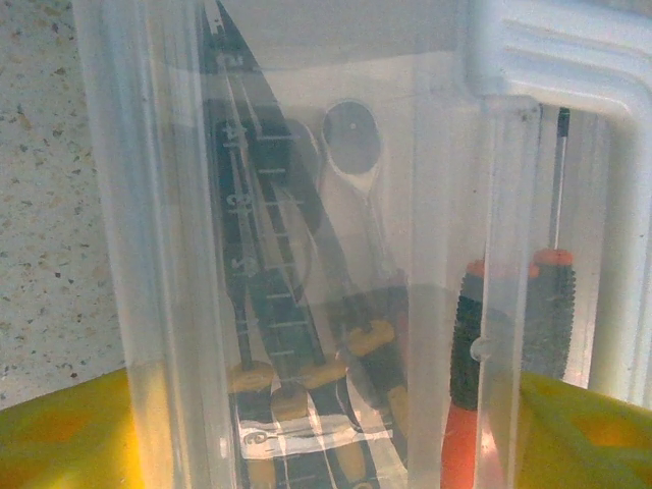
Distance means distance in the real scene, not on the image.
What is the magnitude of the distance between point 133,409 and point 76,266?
0.362ft

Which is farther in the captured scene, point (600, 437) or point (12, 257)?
point (12, 257)

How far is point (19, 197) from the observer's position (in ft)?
0.498

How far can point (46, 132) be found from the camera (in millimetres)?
151

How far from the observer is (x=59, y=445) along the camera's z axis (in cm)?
6.1

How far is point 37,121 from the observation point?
5.88 inches

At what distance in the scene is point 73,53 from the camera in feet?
0.491

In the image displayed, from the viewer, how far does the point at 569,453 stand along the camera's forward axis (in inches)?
2.59

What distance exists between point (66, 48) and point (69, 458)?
151 millimetres

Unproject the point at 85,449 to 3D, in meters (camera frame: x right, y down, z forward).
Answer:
(-0.039, 0.033, 0.064)

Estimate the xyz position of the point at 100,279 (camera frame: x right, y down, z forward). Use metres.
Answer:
(-0.096, 0.015, 0.167)

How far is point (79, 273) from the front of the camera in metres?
0.164

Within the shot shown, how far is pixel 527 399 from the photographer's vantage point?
79 mm

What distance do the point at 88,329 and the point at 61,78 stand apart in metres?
0.102

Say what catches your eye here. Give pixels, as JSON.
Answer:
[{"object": "red-and-black-handled screwdriver", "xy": [550, 307]}, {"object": "ratchet wrench", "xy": [351, 138]}]

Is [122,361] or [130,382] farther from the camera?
[122,361]

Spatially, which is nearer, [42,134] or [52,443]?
[52,443]
